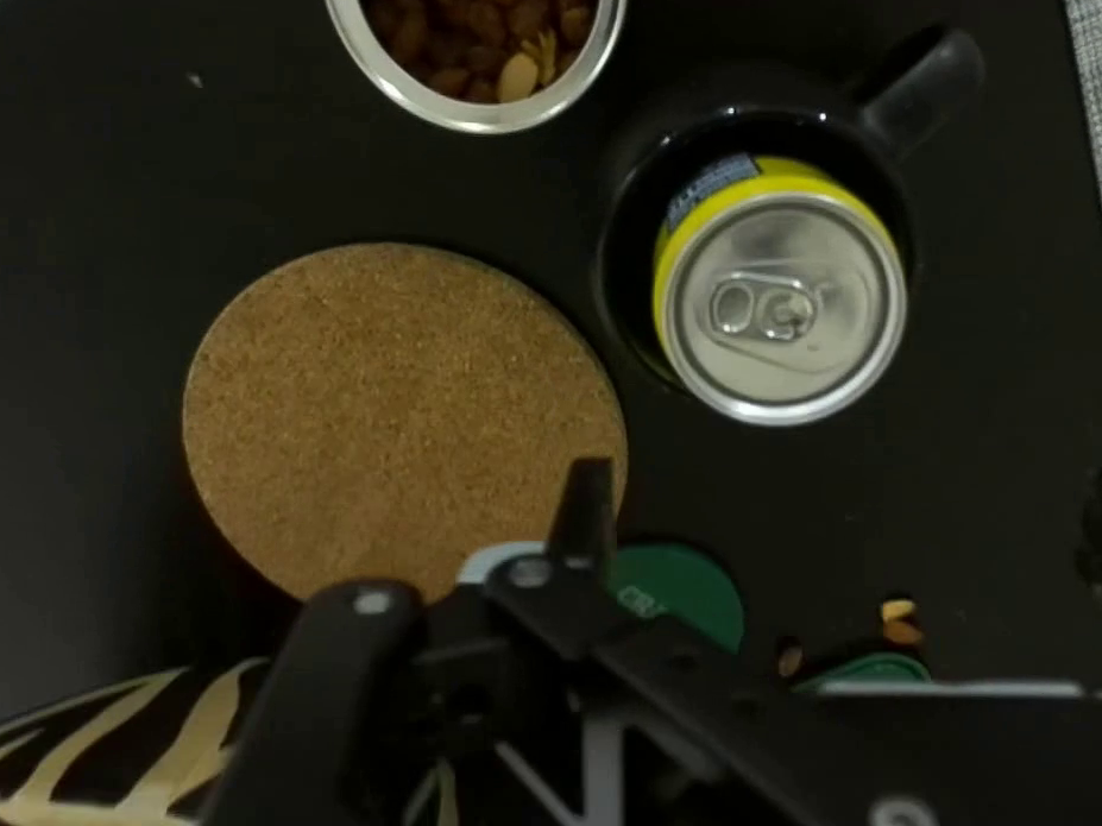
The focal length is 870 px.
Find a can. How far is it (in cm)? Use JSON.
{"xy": [776, 257], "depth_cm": 20.4}
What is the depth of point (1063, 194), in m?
0.339
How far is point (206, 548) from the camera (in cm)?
39.3
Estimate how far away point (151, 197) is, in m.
0.329
